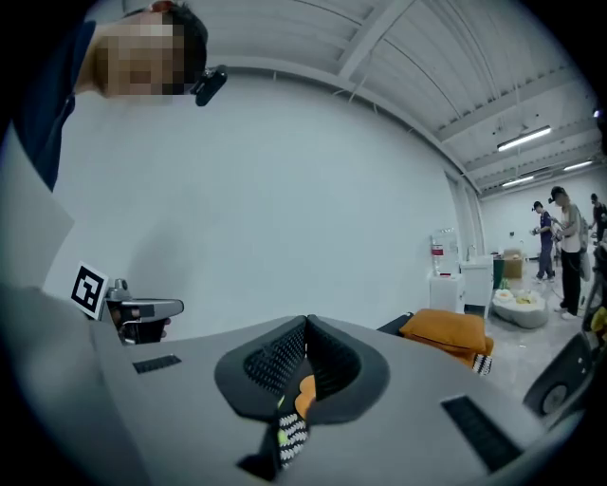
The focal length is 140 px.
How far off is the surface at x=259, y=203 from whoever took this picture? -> I'd say 68.8 cm.
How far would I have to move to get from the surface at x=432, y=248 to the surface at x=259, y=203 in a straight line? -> roughly 167.2 cm
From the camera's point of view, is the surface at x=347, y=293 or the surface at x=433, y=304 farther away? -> The surface at x=433, y=304 is deeper.
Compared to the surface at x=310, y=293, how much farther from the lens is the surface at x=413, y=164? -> Roughly 64.1 cm farther from the camera.
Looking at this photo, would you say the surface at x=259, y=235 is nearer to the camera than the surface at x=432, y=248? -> yep
